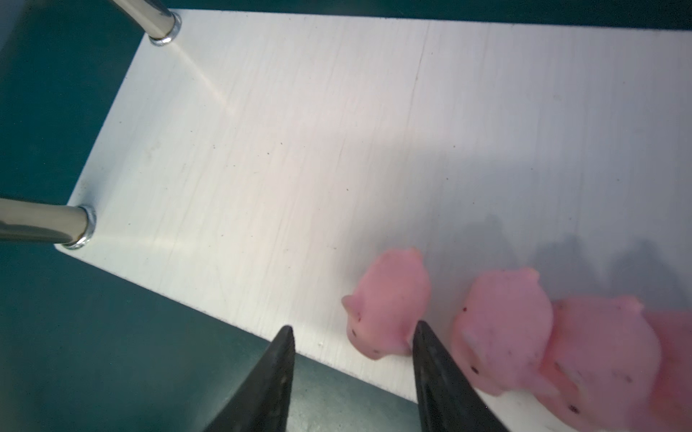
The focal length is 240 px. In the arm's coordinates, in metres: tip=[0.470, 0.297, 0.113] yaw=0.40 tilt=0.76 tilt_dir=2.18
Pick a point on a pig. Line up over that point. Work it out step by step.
Pig: at (503, 320)
Where the gripper would land: (353, 329)
Offset right in the picture ≈ 0.060 m
Offset up in the picture ≈ 0.007 m
Picture right, in the arm's axes = (cos(yaw), sin(yaw)) = (cos(0.40), sin(0.40)) = (0.921, 0.389)
Picture up, in the arm's axes = (-sin(yaw), cos(yaw)) = (-0.389, 0.921)
Move = offset right × picture right + offset up × picture up = 0.060 × (0.921, 0.389) + 0.007 × (-0.389, 0.921) = (0.053, 0.030) m
Target = tip + move = (0.470, 0.297) + (0.053, 0.030) = (0.523, 0.327) m
Length of the move = √(0.053² + 0.030²) = 0.061 m
Already lined up (within 0.02 m)? 0.061 ≥ 0.02, so no
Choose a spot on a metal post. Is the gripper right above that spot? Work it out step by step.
Metal post: at (159, 21)
Where the gripper would land: (353, 329)
Offset right in the picture ≈ -0.142 m
Offset up in the picture ≈ 0.195 m
Picture right, in the arm's axes = (cos(yaw), sin(yaw)) = (cos(0.40), sin(0.40)) = (0.921, 0.389)
Picture up, in the arm's axes = (-sin(yaw), cos(yaw)) = (-0.389, 0.921)
Move = offset right × picture right + offset up × picture up = -0.142 × (0.921, 0.389) + 0.195 × (-0.389, 0.921) = (-0.207, 0.124) m
Target = tip + move = (0.470, 0.297) + (-0.207, 0.124) = (0.263, 0.421) m
Length of the move = √((-0.207)² + 0.124²) = 0.241 m
Lined up (within 0.02 m)? 0.241 ≥ 0.02, so no
